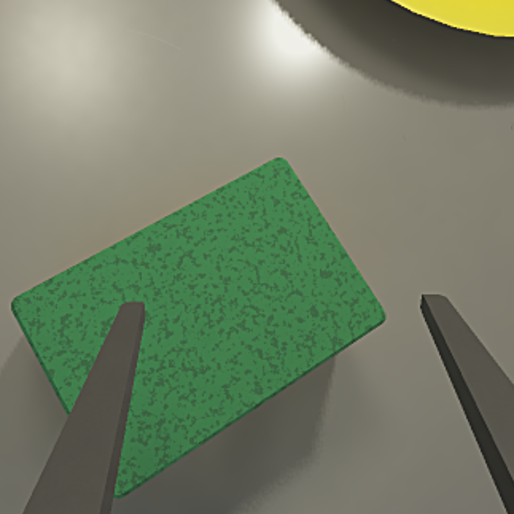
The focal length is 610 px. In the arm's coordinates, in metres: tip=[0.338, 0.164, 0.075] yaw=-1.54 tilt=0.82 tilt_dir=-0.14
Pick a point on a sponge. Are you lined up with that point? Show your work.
Sponge: pixel (209, 314)
Going straight down, the gripper lands at: (252, 322)
Error right in the image ~ -0.013 m
Error up in the image ~ 0.002 m
Image right, in the arm's axes = (cos(yaw), sin(yaw)) = (cos(-1.54), sin(-1.54)) = (0.031, -1.000)
Image up, in the arm's axes = (-sin(yaw), cos(yaw)) = (1.000, 0.031)
Move = error right * image right + error up * image up = -0.013 * (0.031, -1.000) + 0.002 * (1.000, 0.031) = (0.002, 0.013) m
New position = tip + move = (0.338, 0.164) + (0.002, 0.013) = (0.340, 0.177) m
Length of the move = sqrt(0.002**2 + 0.013**2) = 0.013 m
Lined up (within 0.02 m)? 0.013 < 0.02, so yes
